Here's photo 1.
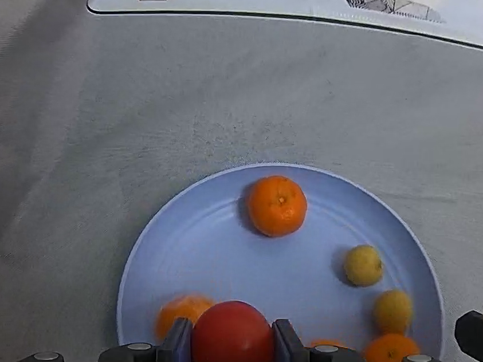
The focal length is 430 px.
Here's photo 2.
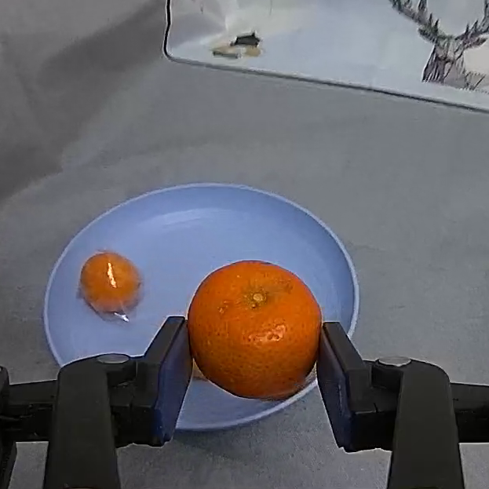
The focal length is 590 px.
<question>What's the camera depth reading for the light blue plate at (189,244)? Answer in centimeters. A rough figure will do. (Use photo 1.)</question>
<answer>27</answer>
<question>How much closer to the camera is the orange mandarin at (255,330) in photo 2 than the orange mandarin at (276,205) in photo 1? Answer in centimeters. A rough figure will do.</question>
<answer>13</answer>
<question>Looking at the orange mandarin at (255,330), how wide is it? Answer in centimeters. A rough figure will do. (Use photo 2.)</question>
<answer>3</answer>
